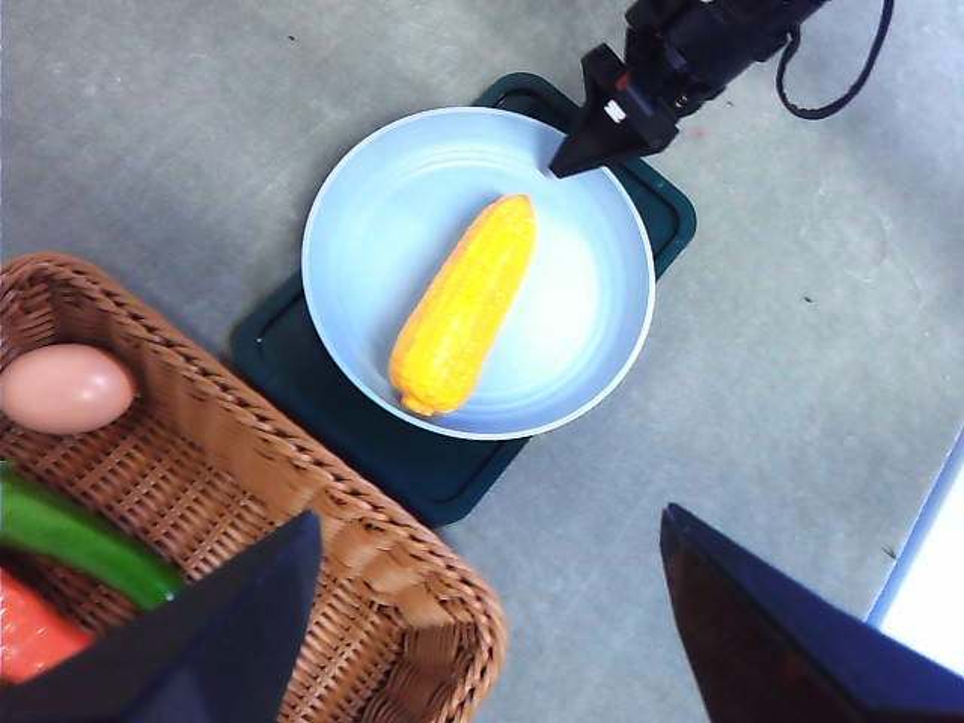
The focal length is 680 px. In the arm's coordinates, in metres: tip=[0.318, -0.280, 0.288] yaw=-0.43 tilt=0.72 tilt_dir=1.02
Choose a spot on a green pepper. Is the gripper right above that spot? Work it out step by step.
Green pepper: pixel (41, 523)
Going straight down, the gripper lands at: (452, 579)
Offset right in the image ≈ -0.185 m
Offset up in the image ≈ 0.025 m
Image right, in the arm's axes = (cos(yaw), sin(yaw)) = (cos(-0.43), sin(-0.43)) = (0.909, -0.417)
Image up, in the arm's axes = (-sin(yaw), cos(yaw)) = (0.417, 0.909)
Move = offset right * image right + offset up * image up = -0.185 * (0.909, -0.417) + 0.025 * (0.417, 0.909) = (-0.158, 0.100) m
New position = tip + move = (0.318, -0.280) + (-0.158, 0.100) = (0.160, -0.180) m
Length of the move = sqrt((-0.158)^2 + 0.100^2) = 0.187 m
Lined up (within 0.02 m)? 0.187 >= 0.02, so no
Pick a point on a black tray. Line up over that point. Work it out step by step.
Black tray: pixel (437, 473)
Going straight down, the gripper lands at: (452, 579)
Offset right in the image ≈ -0.006 m
Offset up in the image ≈ 0.059 m
Image right, in the arm's axes = (cos(yaw), sin(yaw)) = (cos(-0.43), sin(-0.43)) = (0.909, -0.417)
Image up, in the arm's axes = (-sin(yaw), cos(yaw)) = (0.417, 0.909)
Move = offset right * image right + offset up * image up = -0.006 * (0.909, -0.417) + 0.059 * (0.417, 0.909) = (0.019, 0.056) m
New position = tip + move = (0.318, -0.280) + (0.019, 0.056) = (0.337, -0.224) m
Length of the move = sqrt(0.019^2 + 0.056^2) = 0.059 m
Lined up already (within 0.02 m)? 0.059 >= 0.02, so no
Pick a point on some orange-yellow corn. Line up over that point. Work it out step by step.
Orange-yellow corn: pixel (449, 332)
Going straight down, the gripper lands at: (452, 579)
Offset right in the image ≈ -0.003 m
Offset up in the image ≈ 0.126 m
Image right, in the arm's axes = (cos(yaw), sin(yaw)) = (cos(-0.43), sin(-0.43)) = (0.909, -0.417)
Image up, in the arm's axes = (-sin(yaw), cos(yaw)) = (0.417, 0.909)
Move = offset right * image right + offset up * image up = -0.003 * (0.909, -0.417) + 0.126 * (0.417, 0.909) = (0.050, 0.116) m
New position = tip + move = (0.318, -0.280) + (0.050, 0.116) = (0.368, -0.164) m
Length of the move = sqrt(0.050^2 + 0.116^2) = 0.126 m
Lined up already (within 0.02 m)? 0.126 >= 0.02, so no
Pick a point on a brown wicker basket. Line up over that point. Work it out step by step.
Brown wicker basket: pixel (202, 467)
Going straight down, the gripper lands at: (452, 579)
Offset right in the image ≈ -0.129 m
Offset up in the image ≈ 0.058 m
Image right, in the arm's axes = (cos(yaw), sin(yaw)) = (cos(-0.43), sin(-0.43)) = (0.909, -0.417)
Image up, in the arm's axes = (-sin(yaw), cos(yaw)) = (0.417, 0.909)
Move = offset right * image right + offset up * image up = -0.129 * (0.909, -0.417) + 0.058 * (0.417, 0.909) = (-0.093, 0.107) m
New position = tip + move = (0.318, -0.280) + (-0.093, 0.107) = (0.225, -0.173) m
Length of the move = sqrt((-0.093)^2 + 0.107^2) = 0.142 m
Lined up already (within 0.02 m)? 0.142 >= 0.02, so no
